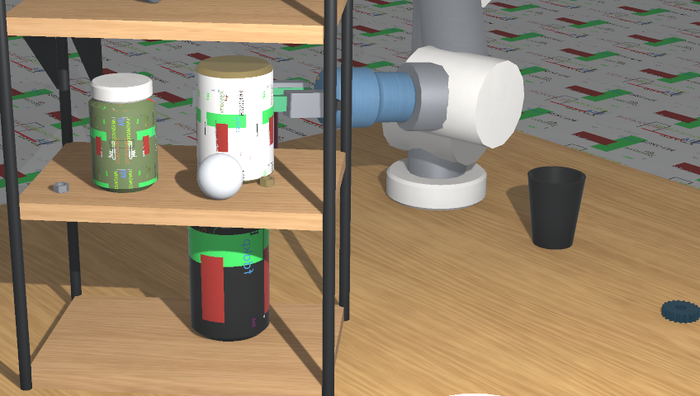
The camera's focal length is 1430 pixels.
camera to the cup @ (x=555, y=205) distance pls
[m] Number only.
1.70

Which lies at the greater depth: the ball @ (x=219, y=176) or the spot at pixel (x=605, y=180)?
spot at pixel (x=605, y=180)

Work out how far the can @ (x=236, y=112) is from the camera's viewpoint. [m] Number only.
1.33

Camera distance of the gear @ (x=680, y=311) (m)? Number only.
1.53

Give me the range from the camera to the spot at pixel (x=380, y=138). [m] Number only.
2.15

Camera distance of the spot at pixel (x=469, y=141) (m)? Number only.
1.62

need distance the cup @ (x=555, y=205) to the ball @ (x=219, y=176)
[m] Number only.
0.54

